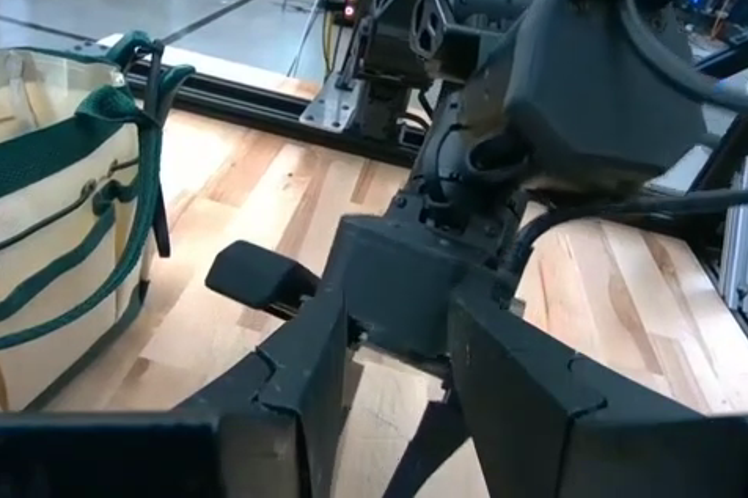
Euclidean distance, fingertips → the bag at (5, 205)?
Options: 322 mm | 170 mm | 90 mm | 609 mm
170 mm
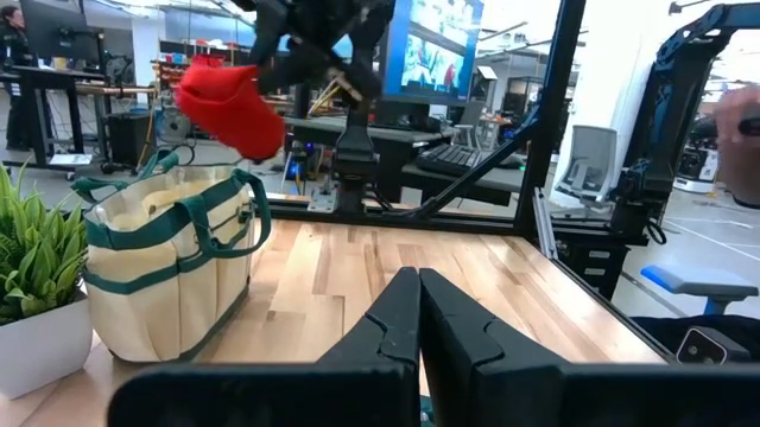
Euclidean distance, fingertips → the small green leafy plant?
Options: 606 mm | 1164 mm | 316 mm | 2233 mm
316 mm
